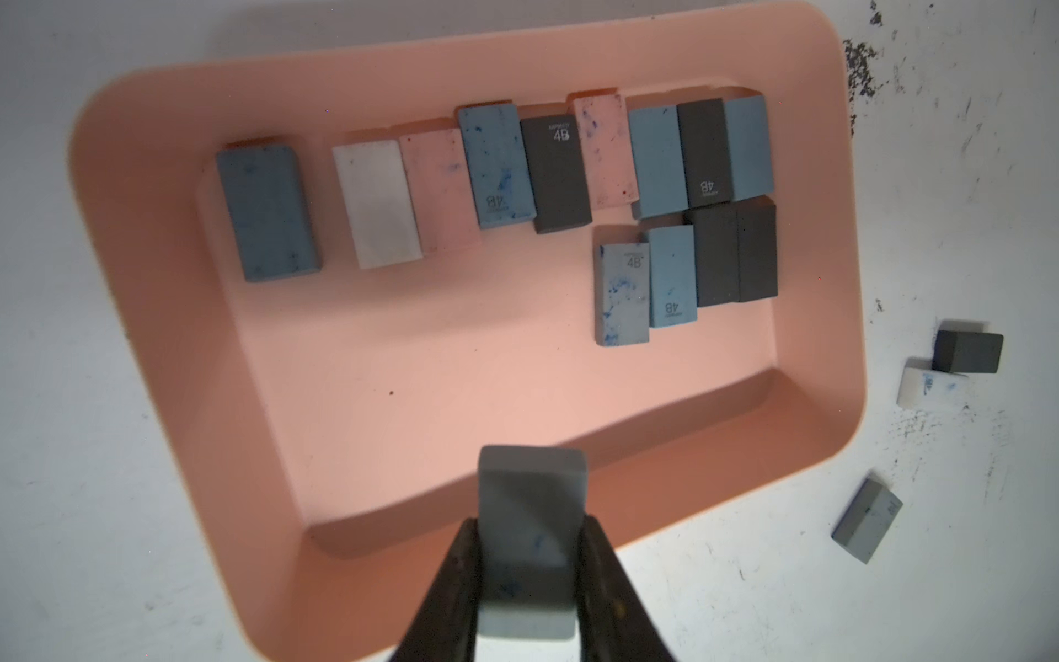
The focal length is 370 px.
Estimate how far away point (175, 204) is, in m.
0.13
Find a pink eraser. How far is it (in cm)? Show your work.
Position in the image: (601, 113)
Edges: (582, 154), (631, 146)
Apparent size = √((631 - 582)² + (154 - 146)²) = 50 px
True size ≈ 2.3 cm
Depth = focal length · true size / apparent size = 370 · 2.3 / 50 = 17.0 cm
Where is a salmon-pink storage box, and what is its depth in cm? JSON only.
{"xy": [336, 384], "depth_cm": 15.8}
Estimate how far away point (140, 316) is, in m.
0.11
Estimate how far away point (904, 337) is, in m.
0.24
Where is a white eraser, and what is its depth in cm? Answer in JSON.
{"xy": [932, 391], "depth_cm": 23.4}
